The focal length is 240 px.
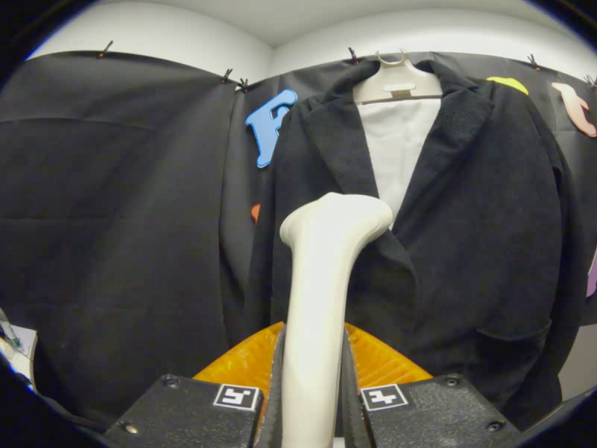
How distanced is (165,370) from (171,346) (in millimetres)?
149

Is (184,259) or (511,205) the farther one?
(184,259)

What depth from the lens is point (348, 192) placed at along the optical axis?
0.24 m

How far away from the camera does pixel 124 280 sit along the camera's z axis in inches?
23.93

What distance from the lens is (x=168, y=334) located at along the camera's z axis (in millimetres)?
692

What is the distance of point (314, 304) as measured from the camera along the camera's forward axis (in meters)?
0.12

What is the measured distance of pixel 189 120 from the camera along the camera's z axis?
786 millimetres

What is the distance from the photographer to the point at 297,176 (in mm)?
291

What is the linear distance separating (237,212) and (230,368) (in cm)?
82.3

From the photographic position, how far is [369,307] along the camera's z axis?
0.22 meters

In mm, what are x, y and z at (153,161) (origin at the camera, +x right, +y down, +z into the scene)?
(-502, -244, 685)

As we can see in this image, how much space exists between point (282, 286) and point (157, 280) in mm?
635

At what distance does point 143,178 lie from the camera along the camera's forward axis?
660 mm

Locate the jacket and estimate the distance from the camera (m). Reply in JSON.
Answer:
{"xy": [466, 255], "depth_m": 0.187}

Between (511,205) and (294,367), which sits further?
(511,205)

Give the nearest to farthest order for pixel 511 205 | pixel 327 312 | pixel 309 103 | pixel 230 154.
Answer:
1. pixel 327 312
2. pixel 511 205
3. pixel 309 103
4. pixel 230 154

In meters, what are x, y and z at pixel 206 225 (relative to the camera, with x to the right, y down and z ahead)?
(-0.344, 0.004, 0.847)

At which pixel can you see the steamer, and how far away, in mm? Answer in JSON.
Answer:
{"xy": [321, 307], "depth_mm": 114}

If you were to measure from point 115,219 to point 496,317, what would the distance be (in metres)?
0.90

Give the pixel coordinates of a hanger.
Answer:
(397,84)
